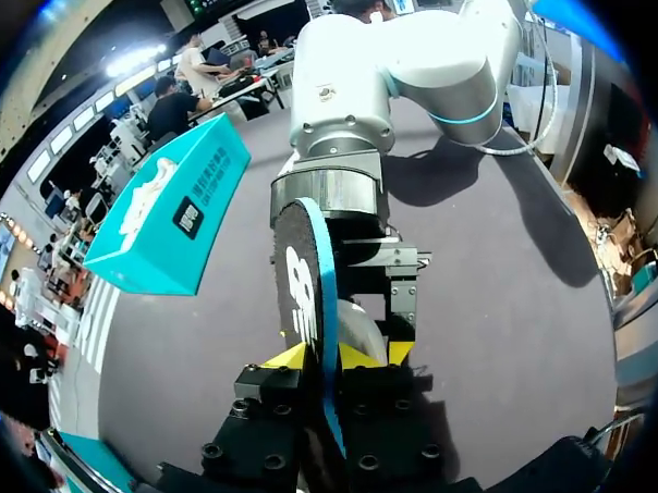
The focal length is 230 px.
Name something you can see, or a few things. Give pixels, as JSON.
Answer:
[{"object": "dark insole", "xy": [304, 294]}]

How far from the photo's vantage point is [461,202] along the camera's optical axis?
28.8 centimetres

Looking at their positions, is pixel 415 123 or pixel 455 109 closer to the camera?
pixel 455 109

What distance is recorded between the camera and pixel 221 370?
24.0 centimetres

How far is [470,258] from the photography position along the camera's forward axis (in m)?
0.241

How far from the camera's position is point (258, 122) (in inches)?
26.44

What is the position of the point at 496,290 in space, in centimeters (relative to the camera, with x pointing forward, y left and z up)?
(20.9, -19.2, -4.7)

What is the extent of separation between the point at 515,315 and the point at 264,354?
11.63 inches

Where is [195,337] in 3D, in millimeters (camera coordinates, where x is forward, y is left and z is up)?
(276, 194, -132)

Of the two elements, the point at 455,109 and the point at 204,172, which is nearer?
the point at 455,109

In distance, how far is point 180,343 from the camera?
10.88 inches

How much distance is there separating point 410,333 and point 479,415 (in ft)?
0.432

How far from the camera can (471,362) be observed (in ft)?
0.584

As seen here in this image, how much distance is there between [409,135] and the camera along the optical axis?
40.8 centimetres

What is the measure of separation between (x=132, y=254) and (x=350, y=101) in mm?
297

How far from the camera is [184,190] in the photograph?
0.310 meters

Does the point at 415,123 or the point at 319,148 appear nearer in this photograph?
the point at 319,148

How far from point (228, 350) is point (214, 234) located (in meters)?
0.214
